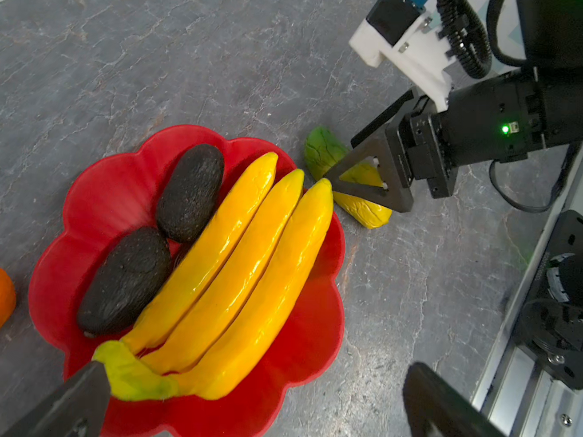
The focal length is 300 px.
### Give the depth of the spot at pixel <271, 361> relative to the camera.
(A) 24.6 cm
(B) 250.1 cm
(C) 115.4 cm
(D) 53.3 cm
A

### Looking at this photo, what's the depth of the spot at pixel <549, 72>?
(A) 20.8 cm
(B) 9.7 cm
(C) 2.1 cm
(D) 4.6 cm
A

### quick q: the spot at pixel <239, 210> under 20 cm from the cam?
(A) No
(B) Yes
A

### How far off is the spot at pixel <201, 359> from whoever took this picture?
(A) 21.2 cm
(B) 46.2 cm
A

### How far does the camera sit from the spot at pixel <387, 185>?
(A) 18.2 cm
(B) 38.6 cm
(C) 26.5 cm
C

### What is the distance between the camera and the spot at pixel <232, 70>?
(A) 40.2 cm
(B) 58.6 cm
(C) 124.9 cm
(D) 85.6 cm
A

### Distance from the spot at pixel <387, 185> to the spot at pixel <232, 70>?
(A) 47.1 cm
(B) 26.9 cm
(C) 82.5 cm
B

### So how far away from us is the spot at pixel <316, 408> in this picture?
(A) 27.2 cm
(B) 19.2 cm
A

